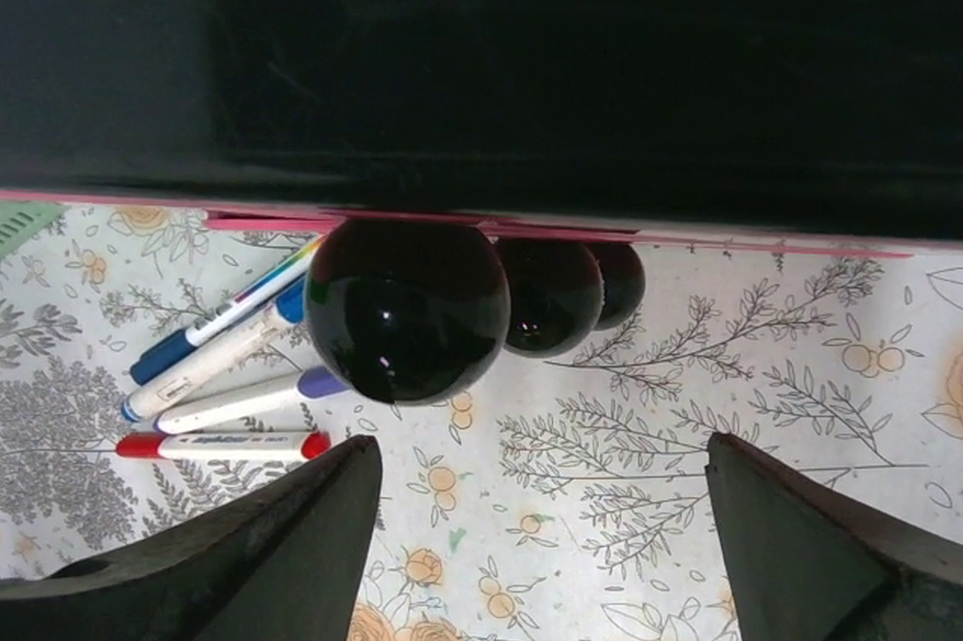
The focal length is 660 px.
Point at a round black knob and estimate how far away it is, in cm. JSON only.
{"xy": [408, 287], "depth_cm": 8.7}
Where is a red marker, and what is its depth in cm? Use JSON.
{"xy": [239, 446], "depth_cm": 30.3}
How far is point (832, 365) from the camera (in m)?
0.224
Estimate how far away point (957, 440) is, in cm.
21.6
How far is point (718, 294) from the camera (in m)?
0.232
